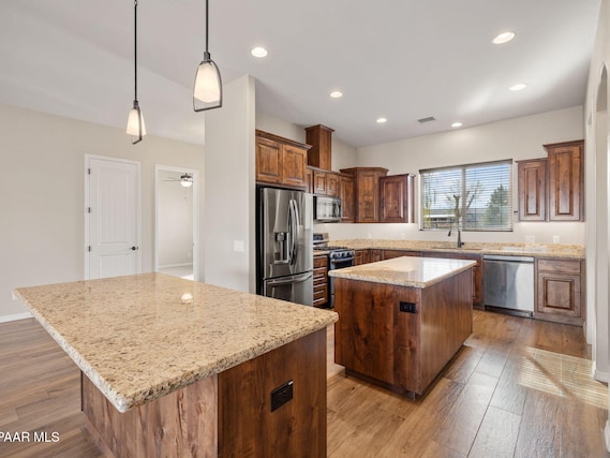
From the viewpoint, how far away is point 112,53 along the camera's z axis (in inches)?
115

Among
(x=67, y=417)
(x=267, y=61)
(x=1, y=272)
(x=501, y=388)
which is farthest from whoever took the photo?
(x=1, y=272)

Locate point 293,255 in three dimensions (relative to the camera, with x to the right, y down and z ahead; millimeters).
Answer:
(-152, 332, 3823)

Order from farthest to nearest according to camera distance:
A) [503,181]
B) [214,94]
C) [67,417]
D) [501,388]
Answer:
1. [503,181]
2. [501,388]
3. [67,417]
4. [214,94]

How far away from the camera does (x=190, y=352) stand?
35.7 inches

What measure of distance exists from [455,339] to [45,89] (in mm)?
5239

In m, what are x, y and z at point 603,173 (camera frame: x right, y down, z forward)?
(2.39, -0.45, 2.56)

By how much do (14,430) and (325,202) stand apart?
4.31 meters

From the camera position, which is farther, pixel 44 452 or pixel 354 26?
pixel 354 26

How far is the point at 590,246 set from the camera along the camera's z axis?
3.16m

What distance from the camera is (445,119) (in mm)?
4891

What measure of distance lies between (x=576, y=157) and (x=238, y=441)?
5057mm

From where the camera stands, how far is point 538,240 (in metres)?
4.74

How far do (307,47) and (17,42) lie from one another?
261 cm

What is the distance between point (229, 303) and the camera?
4.99ft

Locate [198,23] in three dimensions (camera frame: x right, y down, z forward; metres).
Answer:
(-0.86, -1.66, 2.47)

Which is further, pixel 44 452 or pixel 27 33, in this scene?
pixel 27 33

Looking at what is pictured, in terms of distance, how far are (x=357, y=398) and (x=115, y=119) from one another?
488 centimetres

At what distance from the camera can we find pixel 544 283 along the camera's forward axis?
418 centimetres

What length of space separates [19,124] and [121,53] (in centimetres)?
230

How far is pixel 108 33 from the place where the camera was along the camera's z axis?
8.59 feet

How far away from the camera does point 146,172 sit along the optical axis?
5.28m

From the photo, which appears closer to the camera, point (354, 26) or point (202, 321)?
point (202, 321)
